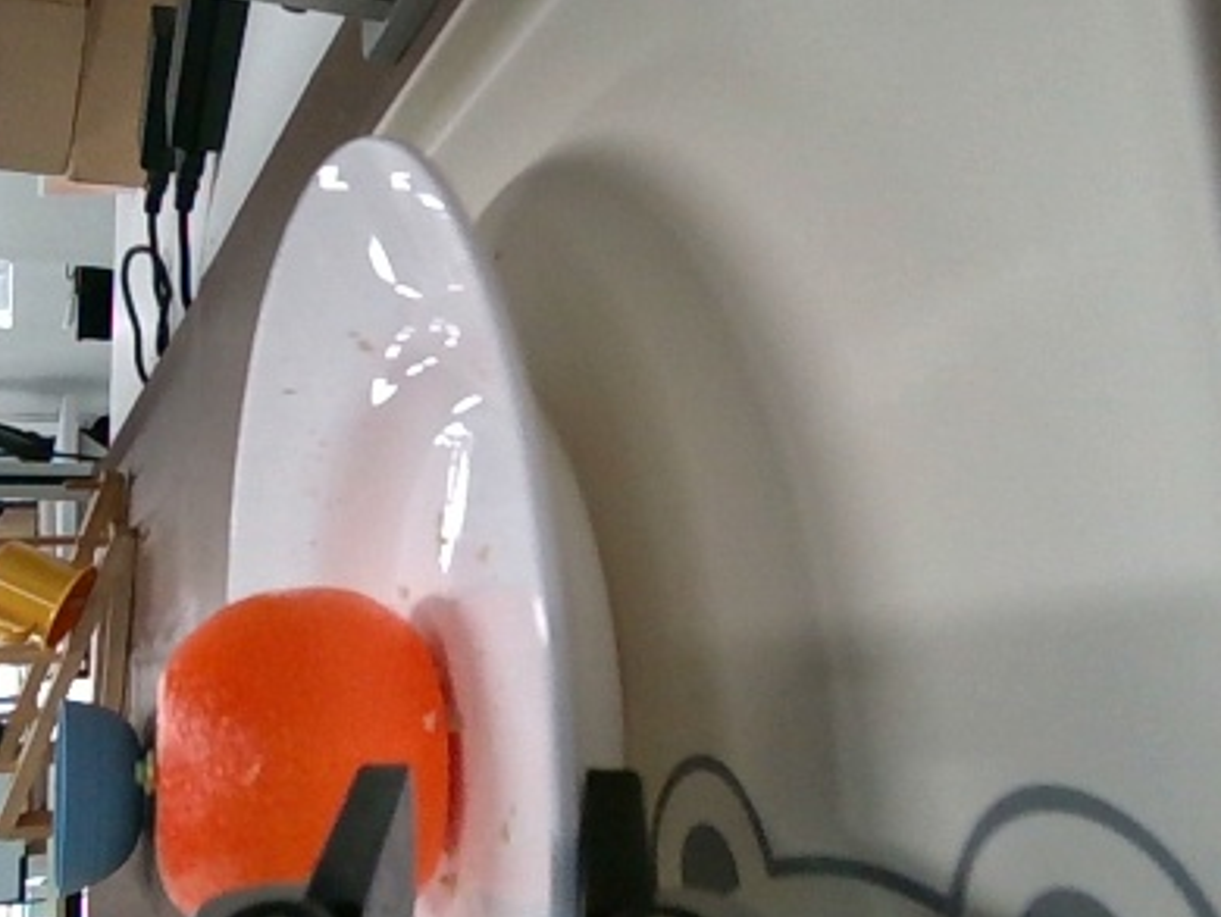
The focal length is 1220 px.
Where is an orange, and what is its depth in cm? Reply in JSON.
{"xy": [305, 686], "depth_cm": 22.3}
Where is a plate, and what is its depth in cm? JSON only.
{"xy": [402, 477], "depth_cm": 27.3}
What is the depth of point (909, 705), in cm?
13.6
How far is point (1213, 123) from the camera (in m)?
0.105
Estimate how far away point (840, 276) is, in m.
0.152
